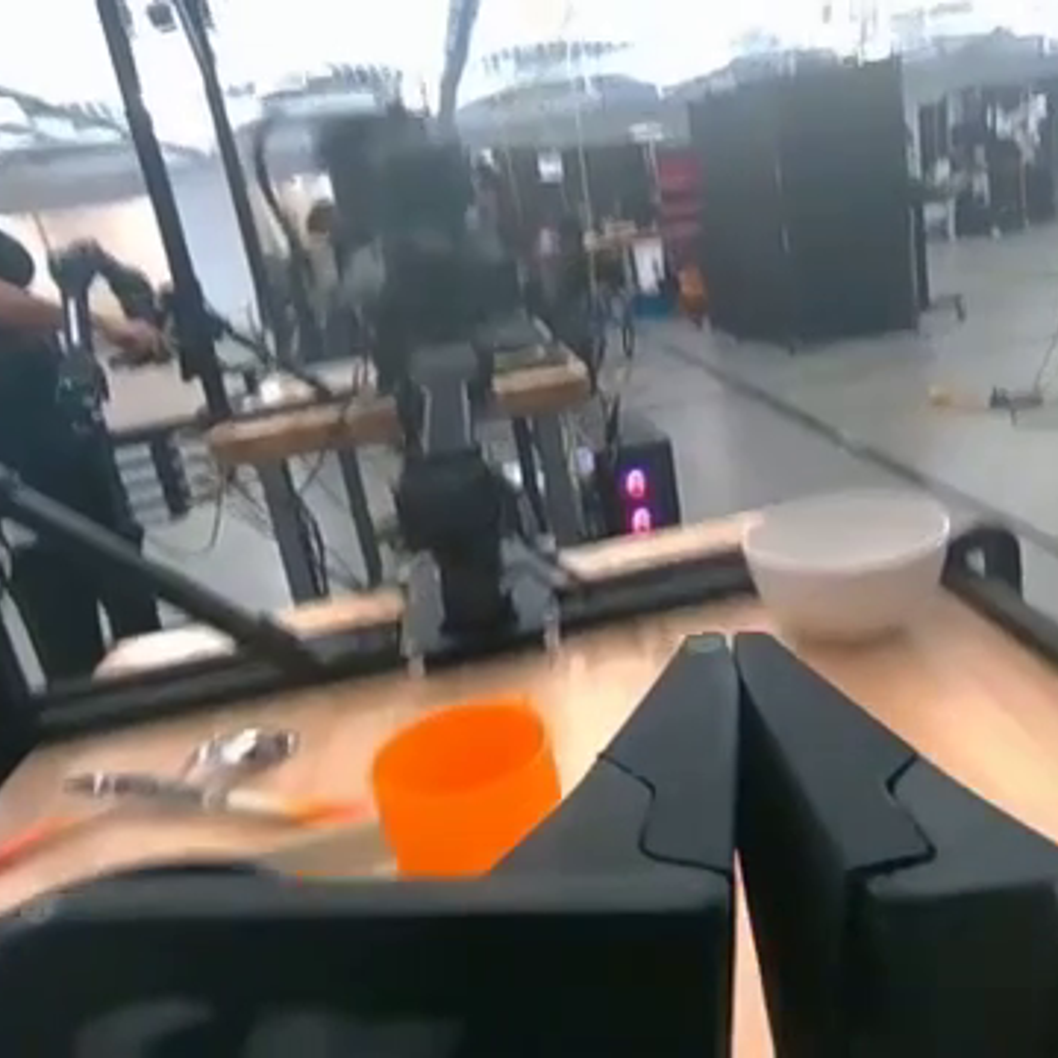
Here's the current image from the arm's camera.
Operator: To place the cup at the bowl seen at (853, 598), which direction across the image would it travel, left or right?
Robot: right
Operator: versus the cup, is the bowl seen at (853, 598) farther or closer in camera depth?
Robot: farther
Operator: Is the bowl seen at (853, 598) too wide to fit in a gripper that opens to 0.09 metres?
Robot: yes
Operator: To get the cup to the bowl seen at (853, 598), which way does it have to go in the frame: down or up?
Robot: up
